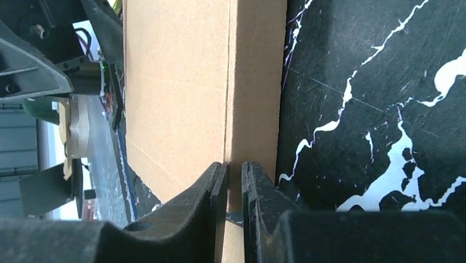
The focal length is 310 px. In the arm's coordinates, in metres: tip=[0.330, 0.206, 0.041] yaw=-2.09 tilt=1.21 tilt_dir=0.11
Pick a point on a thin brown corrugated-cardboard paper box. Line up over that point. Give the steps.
Thin brown corrugated-cardboard paper box: pixel (205, 26)
Where the gripper would land: (235, 166)
Offset right in the picture ≈ -0.016 m
Offset up in the picture ≈ 0.070 m
Picture right, in the arm's axes = (cos(yaw), sin(yaw)) = (cos(-2.09), sin(-2.09)) = (-0.496, -0.868)
Picture up, in the arm's axes = (-sin(yaw), cos(yaw)) = (0.868, -0.496)
Move = offset right · picture right + offset up · picture up = -0.016 · (-0.496, -0.868) + 0.070 · (0.868, -0.496) = (0.069, -0.021) m
New position = tip + move = (0.330, 0.206) + (0.069, -0.021) = (0.399, 0.185) m
Distance to move = √(0.069² + (-0.021)²) = 0.072 m
Already lined up (within 0.02 m)? 0.072 ≥ 0.02, so no
